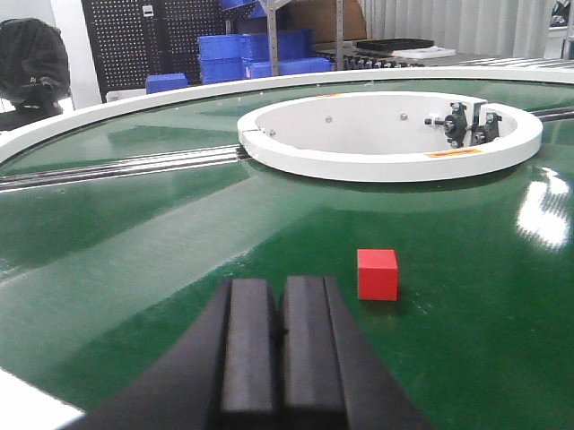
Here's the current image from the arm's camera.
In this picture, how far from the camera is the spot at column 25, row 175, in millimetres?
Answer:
846
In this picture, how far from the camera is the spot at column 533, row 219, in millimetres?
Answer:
536
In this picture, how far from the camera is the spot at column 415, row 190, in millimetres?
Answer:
648
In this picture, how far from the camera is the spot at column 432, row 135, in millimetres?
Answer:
1128
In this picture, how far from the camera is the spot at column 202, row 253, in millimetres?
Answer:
509
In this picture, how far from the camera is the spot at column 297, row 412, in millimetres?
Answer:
77
